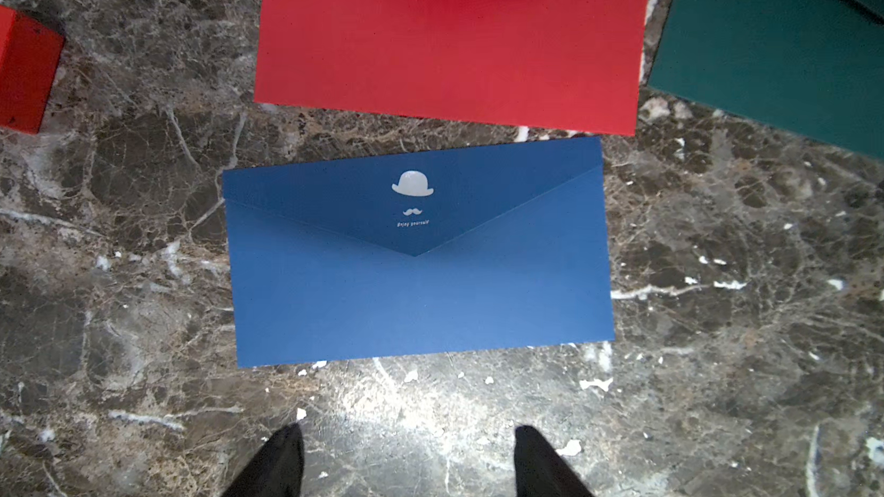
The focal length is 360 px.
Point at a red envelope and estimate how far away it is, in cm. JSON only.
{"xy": [480, 25], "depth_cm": 20.7}
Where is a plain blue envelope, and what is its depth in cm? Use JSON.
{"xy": [437, 251], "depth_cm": 20.8}
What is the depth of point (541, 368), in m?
0.21
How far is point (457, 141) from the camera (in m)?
0.21
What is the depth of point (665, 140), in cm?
20.4
